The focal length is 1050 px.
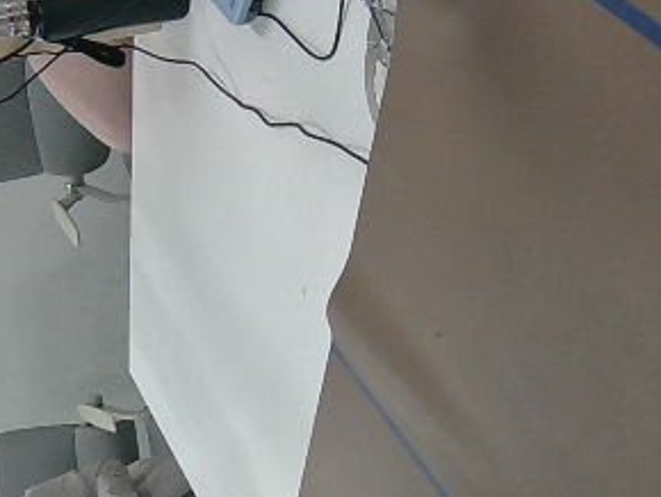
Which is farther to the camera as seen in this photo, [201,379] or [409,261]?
[201,379]

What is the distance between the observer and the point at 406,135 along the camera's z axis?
2.337 feet

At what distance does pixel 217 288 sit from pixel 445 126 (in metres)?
0.75

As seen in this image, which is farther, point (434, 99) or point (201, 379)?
point (201, 379)

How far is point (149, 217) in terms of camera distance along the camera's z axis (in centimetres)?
155.3

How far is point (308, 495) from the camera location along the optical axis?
1.01 meters

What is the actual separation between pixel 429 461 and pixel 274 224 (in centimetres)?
45.2

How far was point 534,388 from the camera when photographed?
0.66 m

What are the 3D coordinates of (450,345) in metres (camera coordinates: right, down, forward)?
(0.082, 0.067, 0.727)

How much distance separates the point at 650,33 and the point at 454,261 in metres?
0.22

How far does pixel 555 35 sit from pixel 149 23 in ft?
2.68

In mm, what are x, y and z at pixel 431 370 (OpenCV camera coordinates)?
(72, 87, 756)

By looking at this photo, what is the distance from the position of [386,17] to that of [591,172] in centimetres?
34.8

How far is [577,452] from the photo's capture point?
24.92 inches

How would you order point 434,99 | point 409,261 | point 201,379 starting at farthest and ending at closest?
point 201,379 > point 409,261 > point 434,99

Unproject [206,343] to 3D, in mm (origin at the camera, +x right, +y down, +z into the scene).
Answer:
(-174, 133, 1465)

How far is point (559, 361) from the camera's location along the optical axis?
629mm

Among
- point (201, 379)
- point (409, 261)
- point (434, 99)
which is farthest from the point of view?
point (201, 379)

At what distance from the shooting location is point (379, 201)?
0.76 meters

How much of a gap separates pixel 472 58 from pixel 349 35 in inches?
13.11

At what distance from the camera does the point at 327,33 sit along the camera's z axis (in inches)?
38.84

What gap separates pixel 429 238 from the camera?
2.359ft
